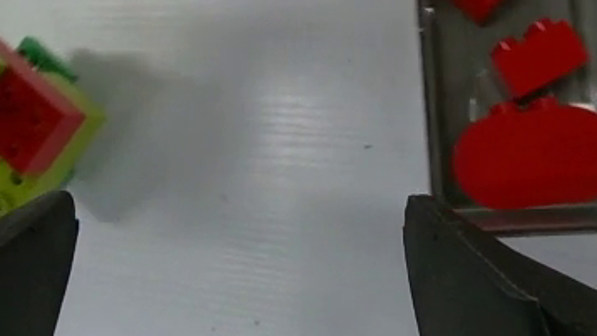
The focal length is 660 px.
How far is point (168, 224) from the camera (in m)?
0.33
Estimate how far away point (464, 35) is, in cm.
30.0
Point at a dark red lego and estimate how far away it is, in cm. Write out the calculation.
Pixel: (551, 54)
Opposite edges: (500, 76), (576, 35)
Apparent size = sqrt((576 - 500)**2 + (76 - 35)**2) = 86 px
True size ~ 3.3 cm
Distance = focal length * true size / apparent size = 660 * 3.3 / 86 = 25.3 cm
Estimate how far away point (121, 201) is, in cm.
33.3
